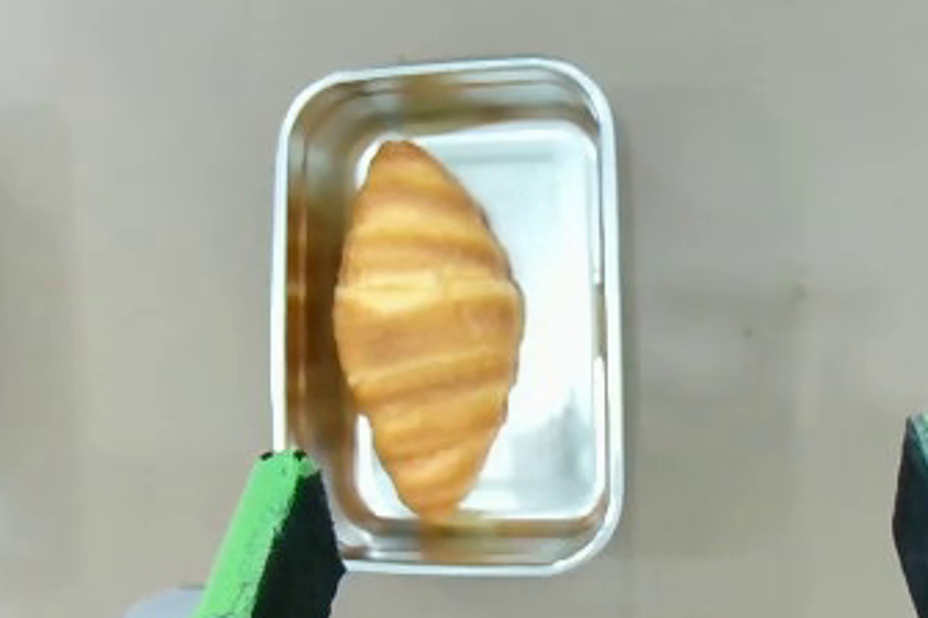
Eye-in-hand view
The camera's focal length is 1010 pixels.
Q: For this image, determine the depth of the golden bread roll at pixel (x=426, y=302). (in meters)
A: 0.357 meters
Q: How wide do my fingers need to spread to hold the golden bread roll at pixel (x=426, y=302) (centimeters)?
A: 6.8 centimeters
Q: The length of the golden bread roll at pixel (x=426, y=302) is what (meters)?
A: 0.140 meters
